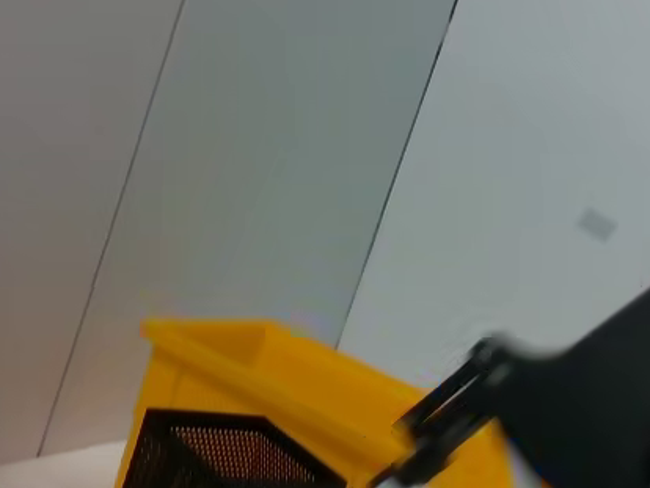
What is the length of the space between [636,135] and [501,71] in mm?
138

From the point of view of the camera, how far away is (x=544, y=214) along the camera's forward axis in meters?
0.903

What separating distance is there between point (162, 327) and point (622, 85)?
0.521 metres

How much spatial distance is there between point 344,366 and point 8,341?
21.5 centimetres

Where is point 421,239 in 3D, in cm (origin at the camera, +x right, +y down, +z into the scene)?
(9.5, -0.5, 95.1)

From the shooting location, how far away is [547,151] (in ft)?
2.964

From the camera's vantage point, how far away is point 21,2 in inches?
18.73

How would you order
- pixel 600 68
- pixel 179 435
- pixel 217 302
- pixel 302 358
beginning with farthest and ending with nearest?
pixel 600 68
pixel 217 302
pixel 302 358
pixel 179 435

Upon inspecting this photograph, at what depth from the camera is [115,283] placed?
622 millimetres

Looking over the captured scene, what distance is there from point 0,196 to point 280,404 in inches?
7.38

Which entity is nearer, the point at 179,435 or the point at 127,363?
the point at 179,435

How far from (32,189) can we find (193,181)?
150 millimetres

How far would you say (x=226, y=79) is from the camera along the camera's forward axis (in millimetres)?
650

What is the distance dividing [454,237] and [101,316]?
1.378 ft

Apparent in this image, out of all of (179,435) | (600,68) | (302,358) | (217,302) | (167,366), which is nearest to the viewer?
(179,435)

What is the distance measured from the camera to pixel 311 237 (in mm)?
849

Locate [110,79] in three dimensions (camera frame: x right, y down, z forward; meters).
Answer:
(-0.125, -0.096, 0.550)

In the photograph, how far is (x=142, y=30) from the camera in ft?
1.833

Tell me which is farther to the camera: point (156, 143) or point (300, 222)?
point (300, 222)

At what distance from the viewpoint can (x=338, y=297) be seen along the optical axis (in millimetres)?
948

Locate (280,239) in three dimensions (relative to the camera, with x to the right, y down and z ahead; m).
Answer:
(-0.037, -0.004, 0.796)

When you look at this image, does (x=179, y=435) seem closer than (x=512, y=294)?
Yes

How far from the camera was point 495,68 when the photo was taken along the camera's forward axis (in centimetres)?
92.4
